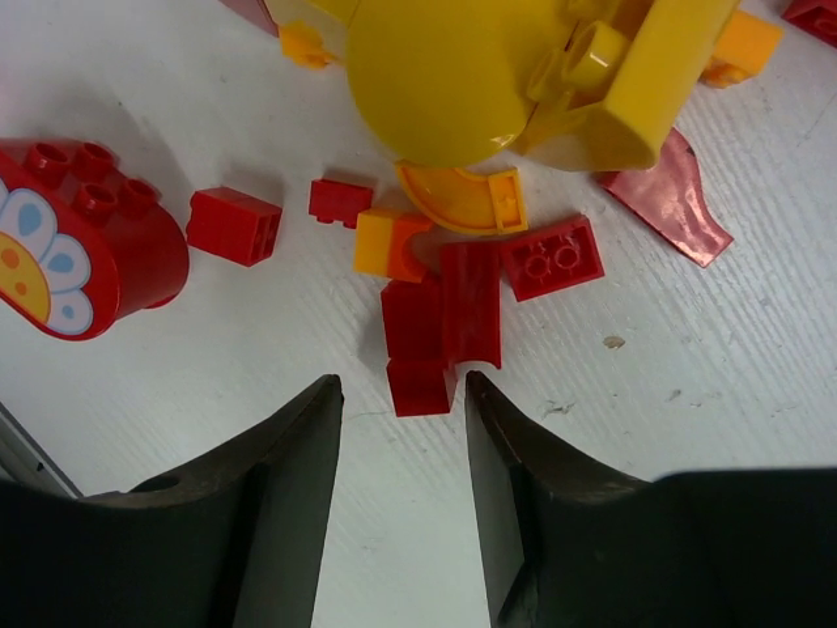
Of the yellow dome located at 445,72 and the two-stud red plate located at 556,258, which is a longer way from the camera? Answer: In terms of distance to the camera, between the yellow dome located at 445,72 and the two-stud red plate located at 556,258 the larger belongs to the two-stud red plate.
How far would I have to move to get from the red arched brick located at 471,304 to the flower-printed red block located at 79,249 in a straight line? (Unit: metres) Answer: The red arched brick located at 471,304 and the flower-printed red block located at 79,249 are 0.10 m apart.
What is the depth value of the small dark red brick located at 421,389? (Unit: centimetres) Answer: Looking through the camera, the small dark red brick located at 421,389 is about 15 cm away.
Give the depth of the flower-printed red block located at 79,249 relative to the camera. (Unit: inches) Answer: Along the camera's viewing axis, the flower-printed red block located at 79,249 is 5 in out.
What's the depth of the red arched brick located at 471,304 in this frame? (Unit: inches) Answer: The estimated depth of the red arched brick located at 471,304 from the camera is 6 in.
